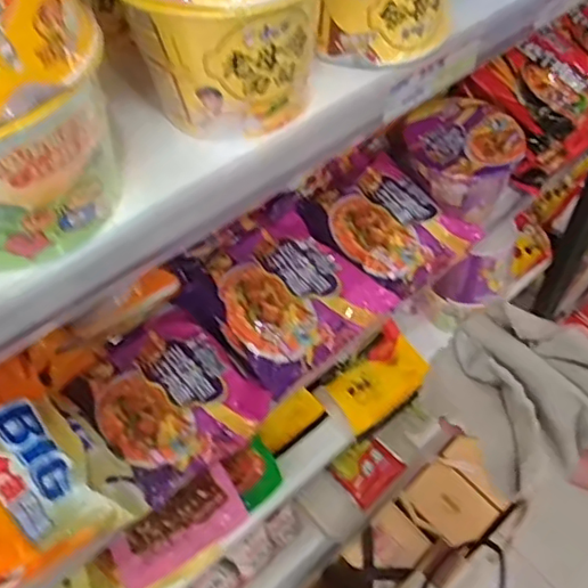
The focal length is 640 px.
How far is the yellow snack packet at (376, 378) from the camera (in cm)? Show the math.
Opposite edges: (344, 417), (415, 347)
Actual size ≈ 14.7 cm
Size in pixels = sqrt((415 - 344)^2 + (417 - 347)^2) = 100 px
Distance from the camera = focal length * actual size / size in pixels = 640 * 14.7 / 100 = 94.1 cm
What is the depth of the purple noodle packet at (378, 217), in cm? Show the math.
Opposite edges: (331, 183), (443, 272)
Actual size ≈ 15.6 cm
Size in pixels = sqrt((443 - 331)^2 + (272 - 183)^2) = 143 px
Distance from the camera = focal length * actual size / size in pixels = 640 * 15.6 / 143 = 69.8 cm
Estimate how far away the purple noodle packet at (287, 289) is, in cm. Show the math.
Opposite edges: (221, 247), (333, 360)
Actual size ≈ 16.1 cm
Size in pixels = sqrt((333 - 221)^2 + (360 - 247)^2) = 159 px
Distance from the camera = focal length * actual size / size in pixels = 640 * 16.1 / 159 = 64.8 cm
